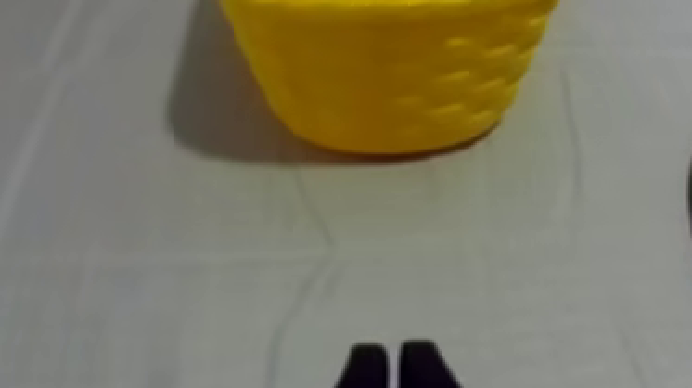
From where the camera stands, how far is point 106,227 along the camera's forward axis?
1.335ft

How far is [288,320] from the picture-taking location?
352mm

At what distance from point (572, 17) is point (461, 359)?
0.34 m

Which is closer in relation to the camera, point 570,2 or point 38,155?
point 38,155

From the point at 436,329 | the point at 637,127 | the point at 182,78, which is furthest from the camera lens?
the point at 182,78

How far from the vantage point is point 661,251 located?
1.205 ft

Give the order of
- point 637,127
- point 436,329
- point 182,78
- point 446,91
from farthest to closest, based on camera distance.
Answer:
point 182,78 > point 637,127 > point 446,91 > point 436,329

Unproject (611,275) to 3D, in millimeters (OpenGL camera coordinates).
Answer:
(139, -42, -358)

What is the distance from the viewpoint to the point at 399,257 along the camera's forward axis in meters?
0.38

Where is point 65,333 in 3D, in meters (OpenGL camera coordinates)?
(-0.148, -0.071, -0.353)

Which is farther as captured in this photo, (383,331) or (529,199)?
(529,199)

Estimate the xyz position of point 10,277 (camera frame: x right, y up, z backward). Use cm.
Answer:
(-19.6, -4.6, -38.3)

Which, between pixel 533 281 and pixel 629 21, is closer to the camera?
pixel 533 281

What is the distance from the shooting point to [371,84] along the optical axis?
0.38 meters

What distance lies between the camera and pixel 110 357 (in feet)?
1.12

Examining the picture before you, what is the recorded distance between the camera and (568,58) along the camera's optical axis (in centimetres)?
50.8

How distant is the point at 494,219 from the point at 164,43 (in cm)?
30.1

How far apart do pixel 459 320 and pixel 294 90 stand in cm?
15.5

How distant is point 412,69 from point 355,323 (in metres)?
0.13

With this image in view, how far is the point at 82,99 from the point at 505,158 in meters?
0.30

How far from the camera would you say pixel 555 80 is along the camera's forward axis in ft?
1.60

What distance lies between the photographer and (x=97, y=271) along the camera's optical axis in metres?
0.38

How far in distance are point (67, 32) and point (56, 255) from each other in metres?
0.25
